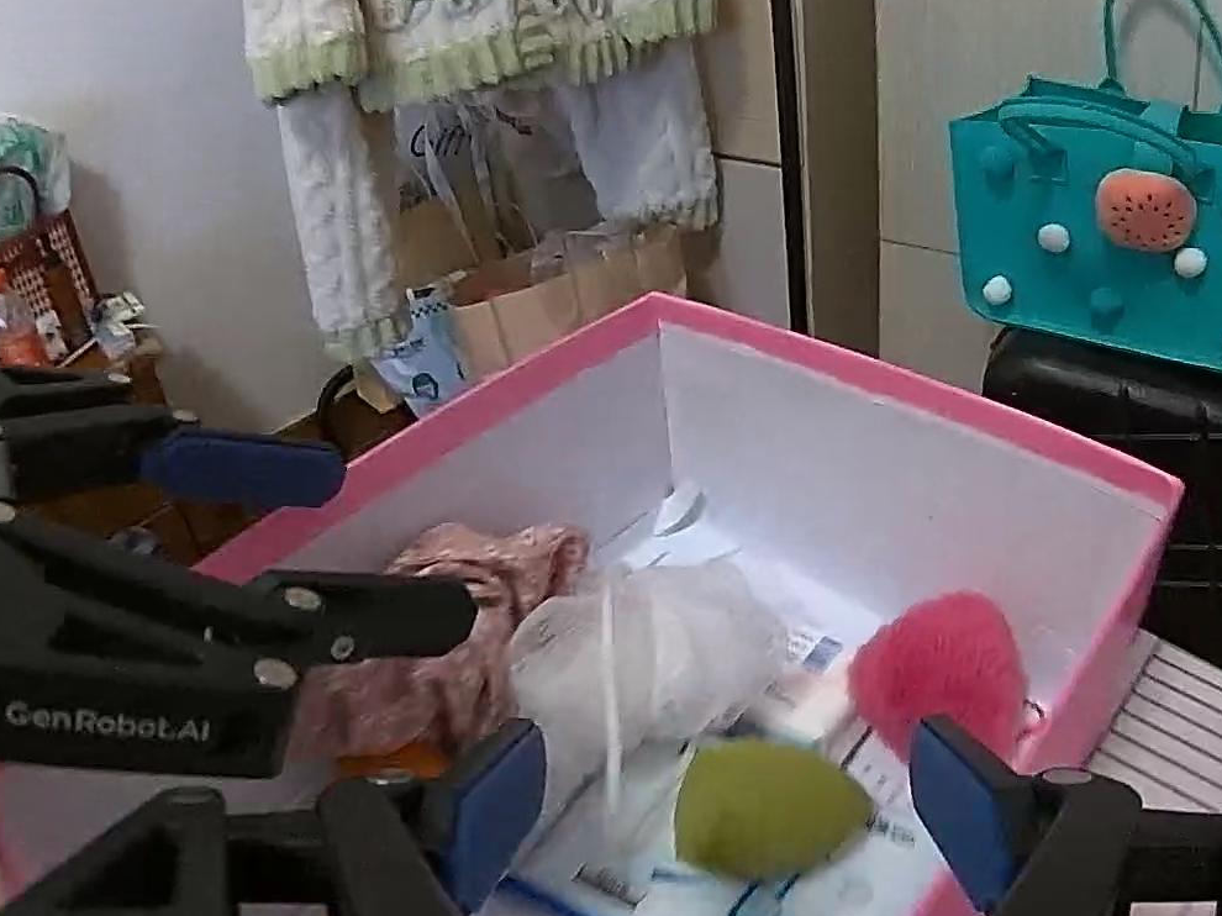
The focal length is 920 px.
Say the box at x=862, y=487 is blown rightward. Does it drift toward the edge or the middle of the image?
A) the middle
B) the edge
B

Would the test x < width / 2 evaluate to true for the box at x=862, y=487?
A) yes
B) no
B

